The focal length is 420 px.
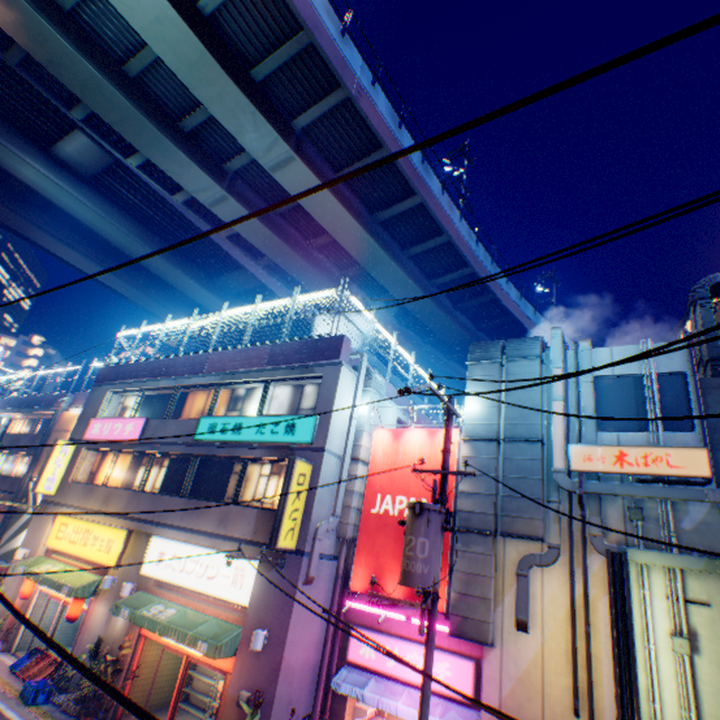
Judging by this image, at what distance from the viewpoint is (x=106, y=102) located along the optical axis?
19756 millimetres

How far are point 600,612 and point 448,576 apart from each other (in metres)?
3.54

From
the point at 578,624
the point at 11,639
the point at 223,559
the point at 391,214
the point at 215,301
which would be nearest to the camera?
the point at 578,624

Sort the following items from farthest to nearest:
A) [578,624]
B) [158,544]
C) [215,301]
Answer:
[215,301]
[158,544]
[578,624]

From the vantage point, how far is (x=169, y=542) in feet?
48.2

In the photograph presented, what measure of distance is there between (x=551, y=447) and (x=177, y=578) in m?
12.6

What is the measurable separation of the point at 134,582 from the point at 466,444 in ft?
42.2

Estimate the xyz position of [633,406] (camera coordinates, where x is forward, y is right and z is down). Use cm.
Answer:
(1087, 717, 123)

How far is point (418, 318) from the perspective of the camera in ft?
106

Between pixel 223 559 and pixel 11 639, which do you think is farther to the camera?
pixel 11 639

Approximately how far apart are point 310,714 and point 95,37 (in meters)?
27.0

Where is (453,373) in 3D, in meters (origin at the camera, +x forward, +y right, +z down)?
(41.22, 9.30, 1.30)

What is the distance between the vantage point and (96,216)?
2968 centimetres

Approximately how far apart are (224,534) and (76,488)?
33.5ft

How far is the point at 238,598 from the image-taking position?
12.3m

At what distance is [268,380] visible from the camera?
15818 mm

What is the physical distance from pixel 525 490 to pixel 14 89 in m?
32.3

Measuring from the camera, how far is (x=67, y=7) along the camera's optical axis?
1746cm

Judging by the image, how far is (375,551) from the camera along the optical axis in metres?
12.3

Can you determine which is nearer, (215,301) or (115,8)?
(115,8)

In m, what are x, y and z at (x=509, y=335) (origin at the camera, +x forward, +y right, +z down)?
(35.79, 12.88, -2.12)

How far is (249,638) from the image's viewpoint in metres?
11.4

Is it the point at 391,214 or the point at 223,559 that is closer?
the point at 223,559
